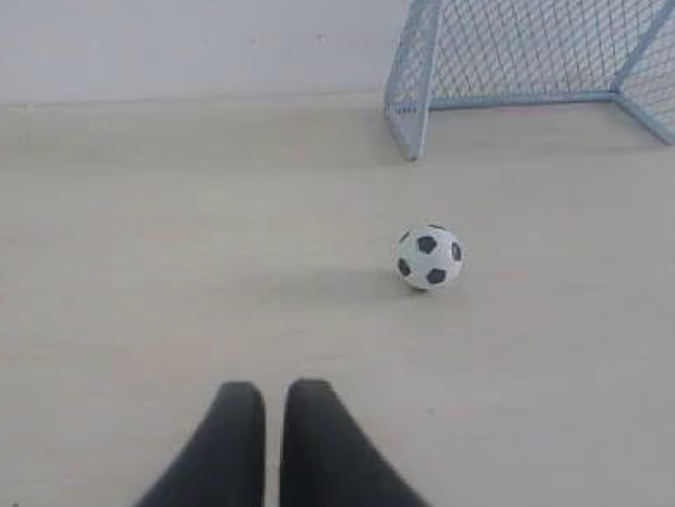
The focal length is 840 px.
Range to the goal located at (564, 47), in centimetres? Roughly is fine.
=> 69 cm
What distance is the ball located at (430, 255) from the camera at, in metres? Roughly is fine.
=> 0.44 m
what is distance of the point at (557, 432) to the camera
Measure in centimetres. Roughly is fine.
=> 38 cm
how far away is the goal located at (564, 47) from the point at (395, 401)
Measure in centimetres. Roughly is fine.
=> 41 cm
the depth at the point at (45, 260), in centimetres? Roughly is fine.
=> 48 cm
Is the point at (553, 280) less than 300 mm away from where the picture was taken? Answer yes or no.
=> no
